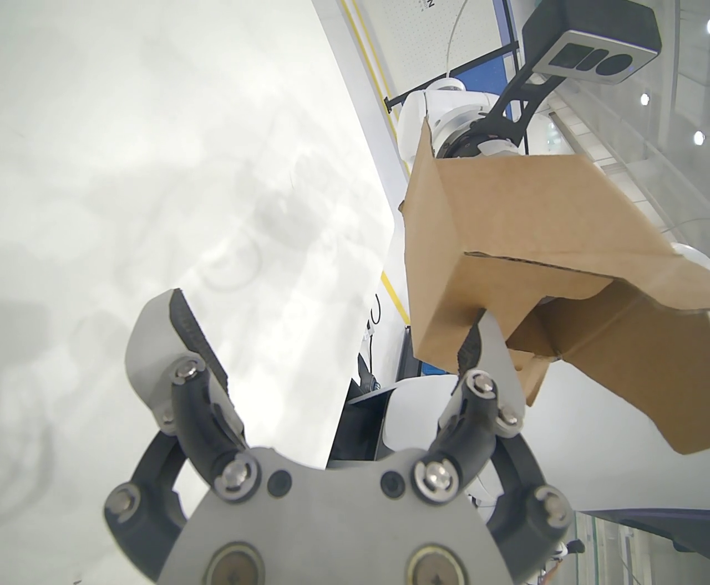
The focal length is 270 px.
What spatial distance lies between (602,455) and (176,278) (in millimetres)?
518

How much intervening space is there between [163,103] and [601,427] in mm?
603

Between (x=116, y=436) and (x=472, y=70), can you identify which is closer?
(x=116, y=436)

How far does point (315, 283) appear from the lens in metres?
0.403

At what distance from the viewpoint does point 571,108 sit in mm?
4604

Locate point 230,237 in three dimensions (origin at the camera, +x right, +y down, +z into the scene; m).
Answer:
(-0.114, -0.063, 0.276)

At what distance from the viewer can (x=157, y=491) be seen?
6.8 cm

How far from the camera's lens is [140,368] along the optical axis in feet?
0.243

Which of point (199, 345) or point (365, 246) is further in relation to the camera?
point (365, 246)

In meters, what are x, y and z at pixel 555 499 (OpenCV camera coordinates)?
(0.054, 0.051, 0.061)

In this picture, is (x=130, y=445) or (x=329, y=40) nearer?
(x=130, y=445)

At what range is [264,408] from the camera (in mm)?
294

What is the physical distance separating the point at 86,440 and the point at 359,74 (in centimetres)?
295.8

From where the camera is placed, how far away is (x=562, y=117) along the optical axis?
4692 millimetres

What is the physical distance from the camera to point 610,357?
119 mm

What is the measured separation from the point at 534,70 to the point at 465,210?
11.6 centimetres

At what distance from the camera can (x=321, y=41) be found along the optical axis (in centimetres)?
48.1

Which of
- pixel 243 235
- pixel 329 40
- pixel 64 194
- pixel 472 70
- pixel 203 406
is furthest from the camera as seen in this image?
pixel 472 70

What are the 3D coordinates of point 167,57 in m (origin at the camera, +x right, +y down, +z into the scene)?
(-0.160, -0.223, 0.228)

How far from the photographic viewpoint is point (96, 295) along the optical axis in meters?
0.175

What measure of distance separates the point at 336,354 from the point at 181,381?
371 mm

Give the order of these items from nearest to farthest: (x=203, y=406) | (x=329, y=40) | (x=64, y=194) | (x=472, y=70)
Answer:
1. (x=203, y=406)
2. (x=64, y=194)
3. (x=329, y=40)
4. (x=472, y=70)

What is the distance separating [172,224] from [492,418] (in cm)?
26.1
